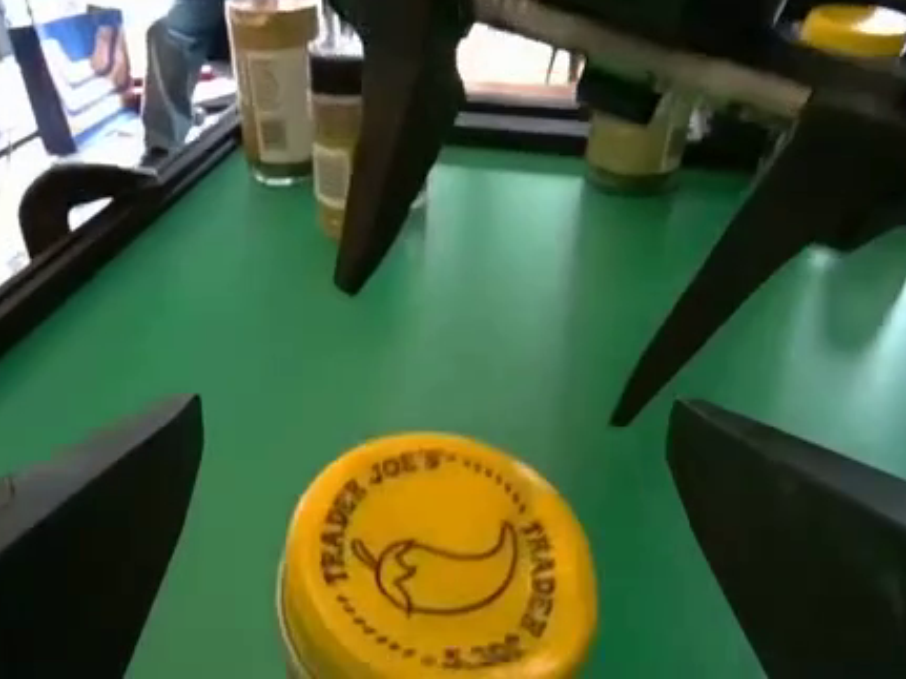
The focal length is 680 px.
To centre the yellow lid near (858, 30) in view, should the wrist camera pan right or left?
Right
If you cropped inward from the left edge of this photo, which would be cut off first, the yellow lid or the tan-lidded jar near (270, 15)?
The tan-lidded jar
If the tan-lidded jar slid a bit rightward in the camera's view, would the room between it and the gripper become smaller or larger?
Smaller
